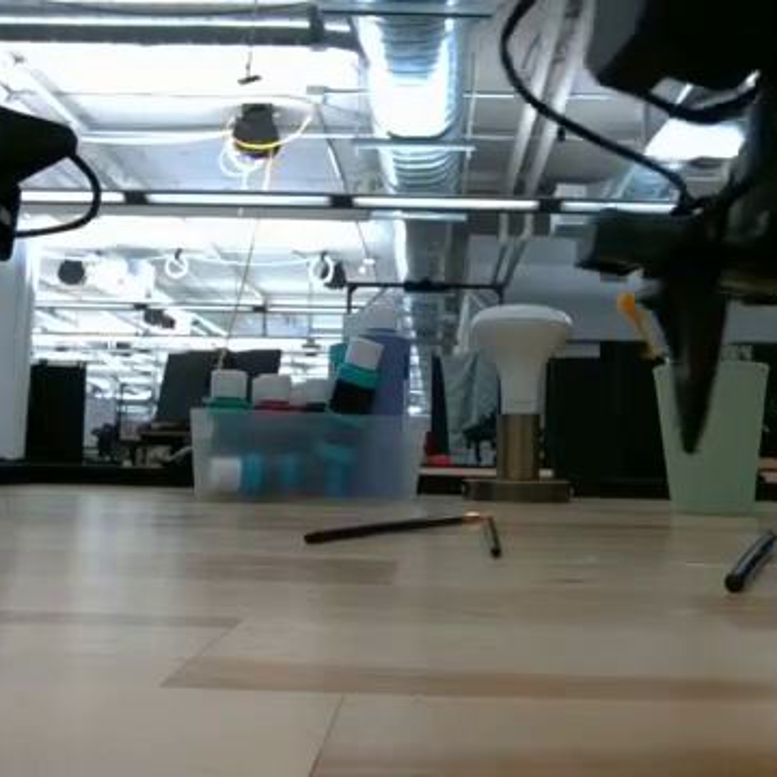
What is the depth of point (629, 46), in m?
0.280
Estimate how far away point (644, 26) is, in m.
0.271
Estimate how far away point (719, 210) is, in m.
0.334
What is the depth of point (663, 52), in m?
0.281
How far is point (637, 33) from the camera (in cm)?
27.4
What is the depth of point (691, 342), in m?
0.294
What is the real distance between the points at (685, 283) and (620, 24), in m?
0.107
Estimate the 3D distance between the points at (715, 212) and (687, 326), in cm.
7.8
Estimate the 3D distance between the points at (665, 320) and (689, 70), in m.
0.106
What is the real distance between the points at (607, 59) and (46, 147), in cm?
28.6
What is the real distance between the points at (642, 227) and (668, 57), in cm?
6.9
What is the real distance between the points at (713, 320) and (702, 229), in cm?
8.5
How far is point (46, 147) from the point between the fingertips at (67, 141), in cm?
1.3
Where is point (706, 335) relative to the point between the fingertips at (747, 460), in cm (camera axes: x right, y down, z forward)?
-2.9, -5.5, -2.6
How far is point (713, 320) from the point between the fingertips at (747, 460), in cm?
7.2
